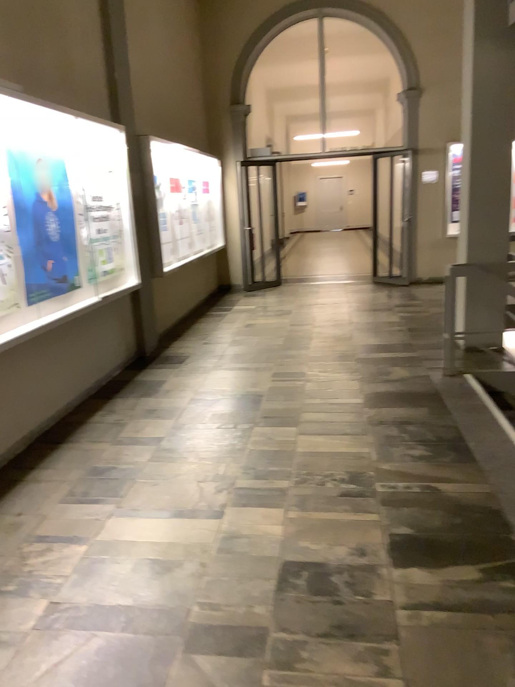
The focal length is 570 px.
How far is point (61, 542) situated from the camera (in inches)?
104

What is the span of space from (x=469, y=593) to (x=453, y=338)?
10.1 feet

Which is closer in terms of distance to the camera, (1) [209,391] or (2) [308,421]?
(2) [308,421]

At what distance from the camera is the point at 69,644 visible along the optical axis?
201cm

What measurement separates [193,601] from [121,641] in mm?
302

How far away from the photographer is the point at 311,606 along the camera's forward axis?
84.1 inches

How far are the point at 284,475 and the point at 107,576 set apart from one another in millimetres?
1137

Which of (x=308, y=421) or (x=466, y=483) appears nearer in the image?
(x=466, y=483)

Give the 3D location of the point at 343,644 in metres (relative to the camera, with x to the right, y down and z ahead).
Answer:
(0.30, 1.05, 1.95)

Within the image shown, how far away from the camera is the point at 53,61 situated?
4.31 m

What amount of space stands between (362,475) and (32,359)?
2.32 meters

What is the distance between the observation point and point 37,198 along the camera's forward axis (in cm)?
393

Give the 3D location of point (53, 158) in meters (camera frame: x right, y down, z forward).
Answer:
(-1.47, -1.29, 4.14)

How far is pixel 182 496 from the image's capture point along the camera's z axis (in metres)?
2.98

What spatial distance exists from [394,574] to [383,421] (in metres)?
1.63

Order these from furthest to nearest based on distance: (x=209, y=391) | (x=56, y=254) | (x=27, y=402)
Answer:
(x=209, y=391), (x=56, y=254), (x=27, y=402)

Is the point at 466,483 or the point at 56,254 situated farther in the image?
the point at 56,254

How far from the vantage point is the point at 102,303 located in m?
4.91

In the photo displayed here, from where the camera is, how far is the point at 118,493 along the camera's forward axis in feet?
9.98

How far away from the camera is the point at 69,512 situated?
288cm

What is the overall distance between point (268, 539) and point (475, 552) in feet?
2.90

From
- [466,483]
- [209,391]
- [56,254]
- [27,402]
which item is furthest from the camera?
[209,391]

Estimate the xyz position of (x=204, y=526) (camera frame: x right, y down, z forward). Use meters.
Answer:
(-0.25, 0.90, 2.70)
